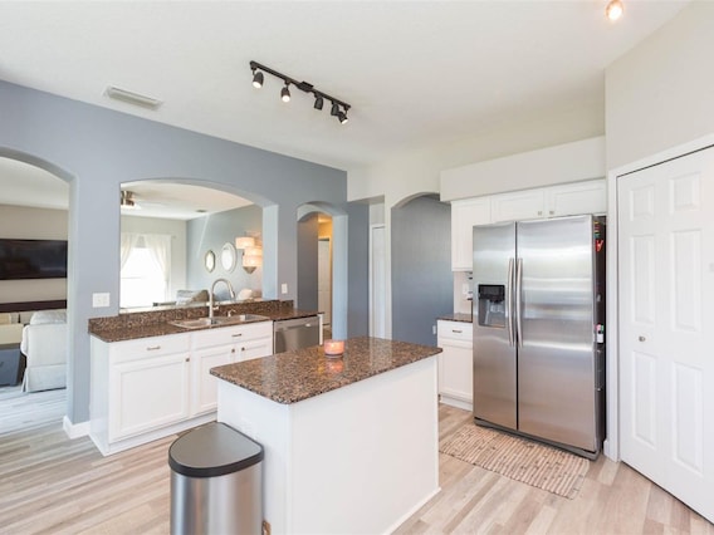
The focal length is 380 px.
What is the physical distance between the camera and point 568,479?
2458mm

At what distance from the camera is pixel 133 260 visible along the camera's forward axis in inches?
343

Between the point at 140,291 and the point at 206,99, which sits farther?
the point at 140,291

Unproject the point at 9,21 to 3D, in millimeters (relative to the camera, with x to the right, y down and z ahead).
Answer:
(-1940, -1371, 2097)

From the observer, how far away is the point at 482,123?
12.1ft

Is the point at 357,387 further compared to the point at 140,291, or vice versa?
the point at 140,291

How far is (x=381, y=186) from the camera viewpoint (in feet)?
16.4

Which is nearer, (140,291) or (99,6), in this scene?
(99,6)

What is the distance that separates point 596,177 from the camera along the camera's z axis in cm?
302

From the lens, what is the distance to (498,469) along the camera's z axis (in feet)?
8.53

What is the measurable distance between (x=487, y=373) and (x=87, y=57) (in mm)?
3719

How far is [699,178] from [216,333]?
11.4ft

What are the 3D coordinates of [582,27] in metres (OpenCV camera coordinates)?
(1.32, -1.41, 2.24)

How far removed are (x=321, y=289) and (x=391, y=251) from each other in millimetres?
3593

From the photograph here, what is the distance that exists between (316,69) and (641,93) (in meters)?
2.13

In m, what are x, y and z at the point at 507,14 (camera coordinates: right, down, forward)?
(0.83, -1.39, 2.11)

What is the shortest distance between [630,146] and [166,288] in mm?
9286

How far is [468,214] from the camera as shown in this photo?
3.81 m

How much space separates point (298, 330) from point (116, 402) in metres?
1.76

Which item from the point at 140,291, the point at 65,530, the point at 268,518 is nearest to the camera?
the point at 268,518

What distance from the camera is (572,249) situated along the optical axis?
2766 mm

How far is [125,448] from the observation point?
2865 millimetres

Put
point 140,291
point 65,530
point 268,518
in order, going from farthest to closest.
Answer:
point 140,291, point 65,530, point 268,518
